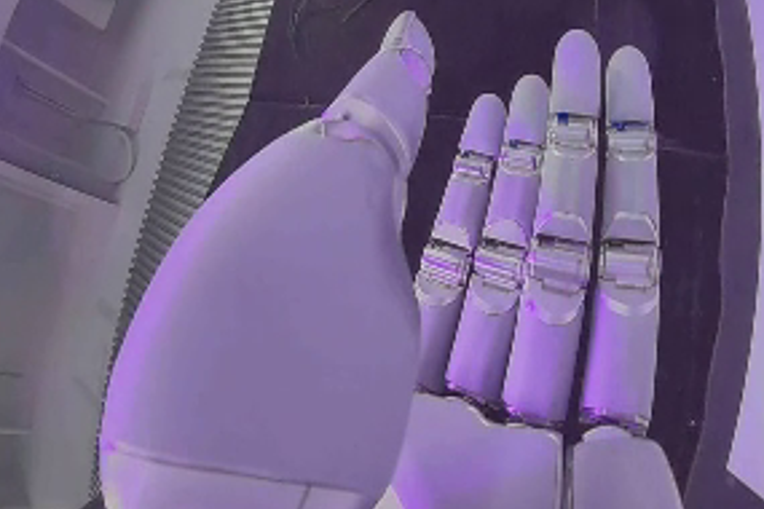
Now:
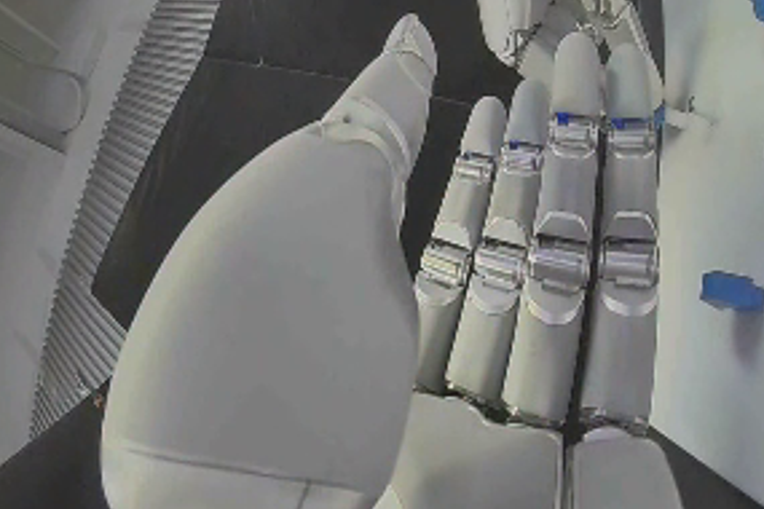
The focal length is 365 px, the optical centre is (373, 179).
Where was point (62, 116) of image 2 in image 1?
[114, 168]
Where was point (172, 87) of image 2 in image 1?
[220, 133]
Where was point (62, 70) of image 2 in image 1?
[111, 124]
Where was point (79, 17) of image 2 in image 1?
[122, 71]
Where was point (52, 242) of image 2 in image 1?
[109, 292]
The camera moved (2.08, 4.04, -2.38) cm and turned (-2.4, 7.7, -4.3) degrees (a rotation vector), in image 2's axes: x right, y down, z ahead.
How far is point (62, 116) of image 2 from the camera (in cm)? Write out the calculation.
Match in image 1: (114, 168)
Lens distortion: too large to triangulate
Depth ≈ 156.4 cm
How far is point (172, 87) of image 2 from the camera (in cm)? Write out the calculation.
Match in image 1: (220, 133)
Lens distortion: too large to triangulate
Depth ≈ 132.1 cm
